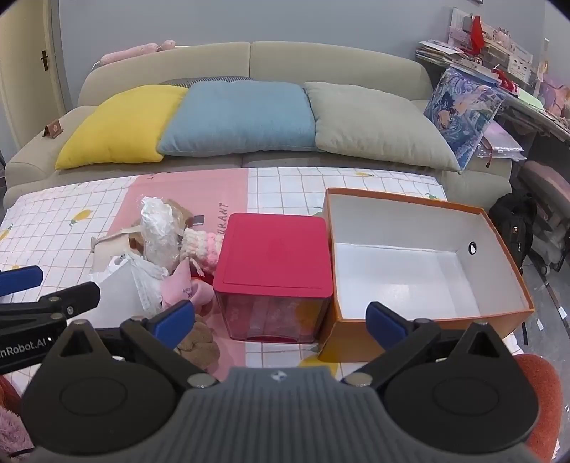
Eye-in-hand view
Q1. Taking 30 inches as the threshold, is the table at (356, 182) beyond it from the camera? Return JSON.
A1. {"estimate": false}

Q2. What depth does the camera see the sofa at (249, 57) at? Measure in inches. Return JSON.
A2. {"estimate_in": 42.0}

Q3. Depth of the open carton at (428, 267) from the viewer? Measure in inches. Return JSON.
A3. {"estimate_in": 16.8}

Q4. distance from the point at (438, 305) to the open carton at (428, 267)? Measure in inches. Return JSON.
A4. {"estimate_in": 3.1}

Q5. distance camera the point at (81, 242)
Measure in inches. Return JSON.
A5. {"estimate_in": 17.6}

